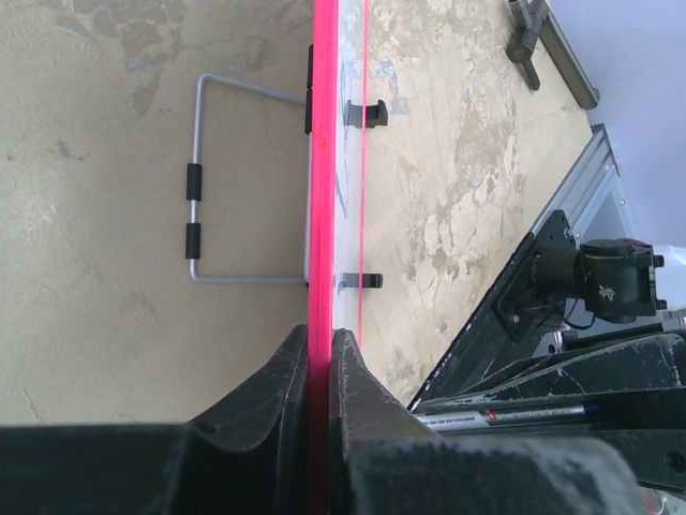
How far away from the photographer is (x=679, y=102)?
64.0 cm

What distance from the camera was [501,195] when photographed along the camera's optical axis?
57.4 centimetres

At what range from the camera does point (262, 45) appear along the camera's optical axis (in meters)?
0.371

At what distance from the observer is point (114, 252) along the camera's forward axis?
0.307 m

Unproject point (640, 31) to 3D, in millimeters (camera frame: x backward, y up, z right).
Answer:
(-614, 305, 403)

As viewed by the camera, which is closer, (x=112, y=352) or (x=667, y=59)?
(x=112, y=352)

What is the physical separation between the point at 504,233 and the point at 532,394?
1.279ft

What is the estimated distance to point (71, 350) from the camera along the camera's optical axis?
0.293 meters

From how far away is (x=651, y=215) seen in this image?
77.8 cm

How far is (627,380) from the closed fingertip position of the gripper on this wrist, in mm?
137

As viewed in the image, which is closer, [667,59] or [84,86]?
[84,86]

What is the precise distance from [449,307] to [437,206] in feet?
0.372

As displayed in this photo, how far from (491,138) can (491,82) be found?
6.9cm

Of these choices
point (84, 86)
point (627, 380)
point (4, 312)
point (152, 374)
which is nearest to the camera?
point (627, 380)

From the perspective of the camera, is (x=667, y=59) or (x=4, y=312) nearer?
(x=4, y=312)

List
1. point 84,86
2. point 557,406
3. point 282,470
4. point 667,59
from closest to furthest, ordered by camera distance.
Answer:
1. point 282,470
2. point 557,406
3. point 84,86
4. point 667,59

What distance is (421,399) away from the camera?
48.8cm

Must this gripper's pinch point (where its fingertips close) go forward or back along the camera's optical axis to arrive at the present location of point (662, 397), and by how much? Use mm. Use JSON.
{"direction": "forward", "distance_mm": 41}

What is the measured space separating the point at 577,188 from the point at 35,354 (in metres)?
0.694

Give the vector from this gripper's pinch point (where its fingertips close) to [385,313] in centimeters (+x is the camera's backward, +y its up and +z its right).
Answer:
(-31.0, -3.0, 4.9)

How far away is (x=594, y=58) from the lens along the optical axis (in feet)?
2.196

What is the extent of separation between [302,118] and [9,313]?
0.255m

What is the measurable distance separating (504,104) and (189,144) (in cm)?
40.9

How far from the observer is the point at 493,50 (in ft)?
1.831

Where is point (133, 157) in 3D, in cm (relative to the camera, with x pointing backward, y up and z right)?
(-31.4, 6.8, -14.3)

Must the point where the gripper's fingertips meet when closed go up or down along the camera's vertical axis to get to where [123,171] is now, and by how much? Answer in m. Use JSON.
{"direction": "up", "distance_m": 0.084}

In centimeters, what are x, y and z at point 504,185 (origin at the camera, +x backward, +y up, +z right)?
(-57.6, 9.1, 20.3)
